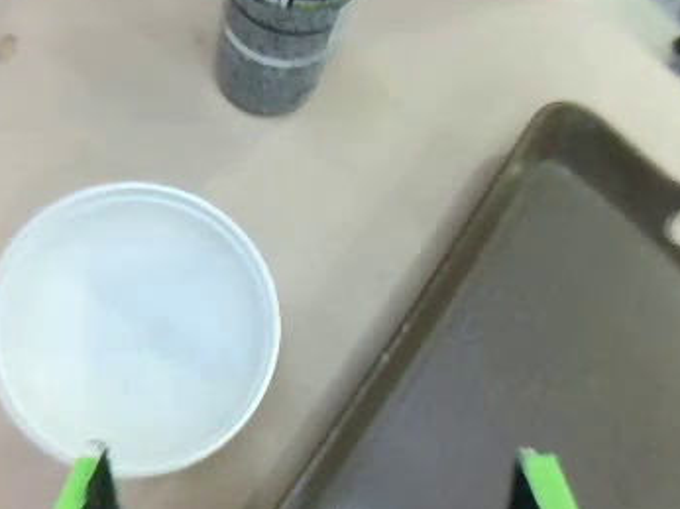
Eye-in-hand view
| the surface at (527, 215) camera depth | 35.2 cm. |
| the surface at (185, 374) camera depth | 30.0 cm. |
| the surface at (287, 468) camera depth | 30.3 cm. |
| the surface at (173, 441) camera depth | 29.4 cm. |
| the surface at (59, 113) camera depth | 31.4 cm. |
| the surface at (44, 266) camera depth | 27.9 cm. |
